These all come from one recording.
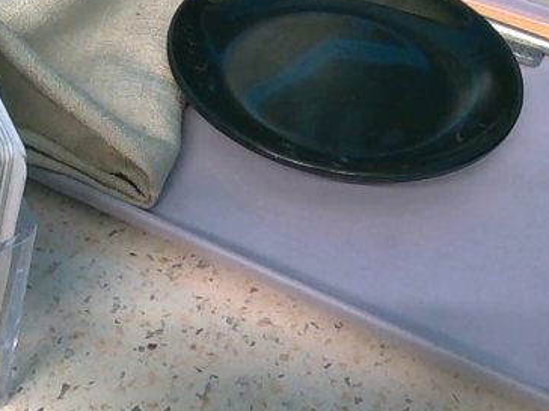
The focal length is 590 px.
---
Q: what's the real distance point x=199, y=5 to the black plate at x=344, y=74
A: Just about 6.9 cm.
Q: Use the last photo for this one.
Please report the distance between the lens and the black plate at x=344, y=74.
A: 25.9 cm, roughly.
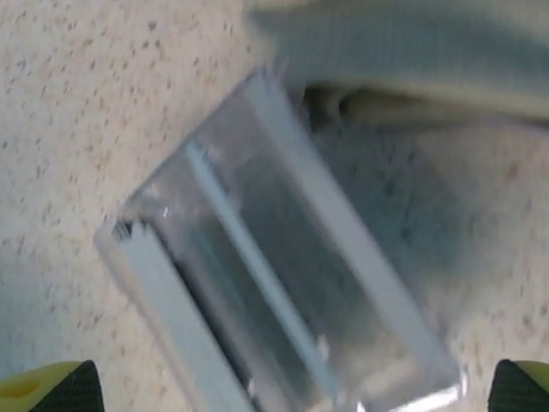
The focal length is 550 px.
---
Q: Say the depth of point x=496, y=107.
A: About 15.6 cm from the camera.
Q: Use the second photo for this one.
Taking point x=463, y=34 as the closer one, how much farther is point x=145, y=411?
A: Something like 10.2 cm.
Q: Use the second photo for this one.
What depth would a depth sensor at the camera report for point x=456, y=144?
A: The camera is 19.4 cm from point x=456, y=144.
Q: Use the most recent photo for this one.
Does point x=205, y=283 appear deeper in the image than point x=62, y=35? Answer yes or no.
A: no
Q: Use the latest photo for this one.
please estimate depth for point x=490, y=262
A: Looks like 19.2 cm.
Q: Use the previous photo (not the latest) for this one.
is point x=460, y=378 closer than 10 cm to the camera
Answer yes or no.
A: no
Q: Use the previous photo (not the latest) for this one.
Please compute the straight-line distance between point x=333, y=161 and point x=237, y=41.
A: Around 8.6 cm.
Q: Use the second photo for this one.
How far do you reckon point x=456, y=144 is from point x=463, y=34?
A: ~4.5 cm
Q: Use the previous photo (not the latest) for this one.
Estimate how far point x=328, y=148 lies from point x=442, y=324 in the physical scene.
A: Best guess: 7.6 cm.
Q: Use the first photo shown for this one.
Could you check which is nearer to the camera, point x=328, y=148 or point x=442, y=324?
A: Point x=442, y=324 is in front.
